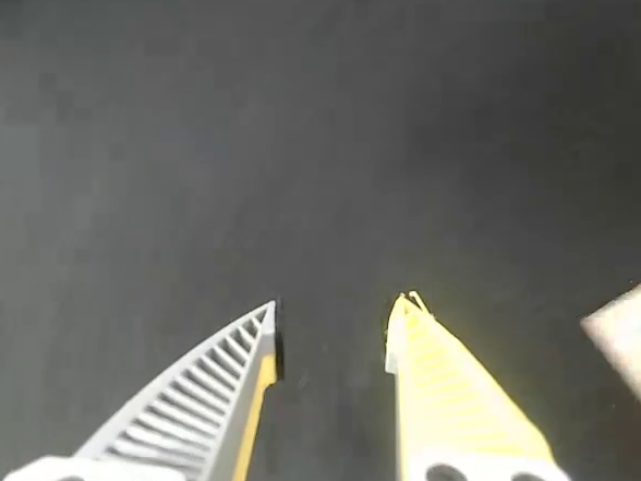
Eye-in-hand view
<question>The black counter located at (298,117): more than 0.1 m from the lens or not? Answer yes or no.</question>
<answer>yes</answer>
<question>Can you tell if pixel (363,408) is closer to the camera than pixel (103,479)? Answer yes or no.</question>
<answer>no</answer>
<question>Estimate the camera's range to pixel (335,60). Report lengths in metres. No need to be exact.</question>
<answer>0.22 m</answer>
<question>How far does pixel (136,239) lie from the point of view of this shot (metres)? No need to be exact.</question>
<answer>0.25 m</answer>
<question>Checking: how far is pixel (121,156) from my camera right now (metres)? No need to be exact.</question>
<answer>0.25 m</answer>
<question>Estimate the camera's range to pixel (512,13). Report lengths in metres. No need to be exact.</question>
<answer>0.20 m</answer>
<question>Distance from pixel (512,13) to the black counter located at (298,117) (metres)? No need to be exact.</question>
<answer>0.10 m</answer>
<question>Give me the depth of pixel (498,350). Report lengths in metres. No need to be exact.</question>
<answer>0.21 m</answer>
